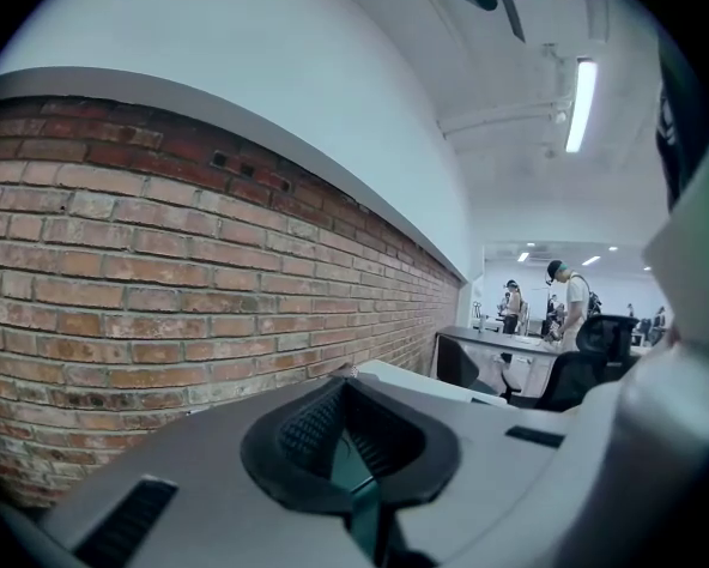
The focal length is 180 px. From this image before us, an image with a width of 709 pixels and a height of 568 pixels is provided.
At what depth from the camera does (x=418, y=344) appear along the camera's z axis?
54.66 inches

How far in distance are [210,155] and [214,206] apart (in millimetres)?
138

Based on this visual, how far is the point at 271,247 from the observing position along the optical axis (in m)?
0.46

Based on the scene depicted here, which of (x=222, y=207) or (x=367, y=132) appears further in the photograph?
(x=367, y=132)

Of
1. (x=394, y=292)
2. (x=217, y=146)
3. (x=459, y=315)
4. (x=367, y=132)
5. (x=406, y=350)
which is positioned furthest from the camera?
(x=459, y=315)

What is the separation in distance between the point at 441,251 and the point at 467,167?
2.21m

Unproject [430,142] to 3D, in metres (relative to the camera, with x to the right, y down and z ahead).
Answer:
(0.587, -1.073, 1.123)

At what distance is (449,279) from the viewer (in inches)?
83.87

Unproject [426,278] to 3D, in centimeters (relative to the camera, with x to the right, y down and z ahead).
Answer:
(59.1, -4.5, 142.8)

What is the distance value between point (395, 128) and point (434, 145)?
0.76 metres

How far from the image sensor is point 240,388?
1.289 feet

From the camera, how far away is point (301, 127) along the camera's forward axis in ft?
1.14

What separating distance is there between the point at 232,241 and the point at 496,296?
6919 mm

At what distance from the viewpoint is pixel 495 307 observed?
514.6cm

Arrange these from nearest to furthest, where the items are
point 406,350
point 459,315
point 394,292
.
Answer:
point 394,292 < point 406,350 < point 459,315

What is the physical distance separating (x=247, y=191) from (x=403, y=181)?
2.119 feet

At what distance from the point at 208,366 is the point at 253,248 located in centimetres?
31.8

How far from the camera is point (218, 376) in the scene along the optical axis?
0.35 meters

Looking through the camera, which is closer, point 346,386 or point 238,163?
point 346,386

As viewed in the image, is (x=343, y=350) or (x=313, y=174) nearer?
(x=313, y=174)

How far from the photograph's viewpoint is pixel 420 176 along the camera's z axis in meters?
0.93

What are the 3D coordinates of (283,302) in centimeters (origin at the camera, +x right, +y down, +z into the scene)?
(-20.6, 5.4, 49.7)

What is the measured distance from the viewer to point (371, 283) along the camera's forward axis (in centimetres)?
83.3
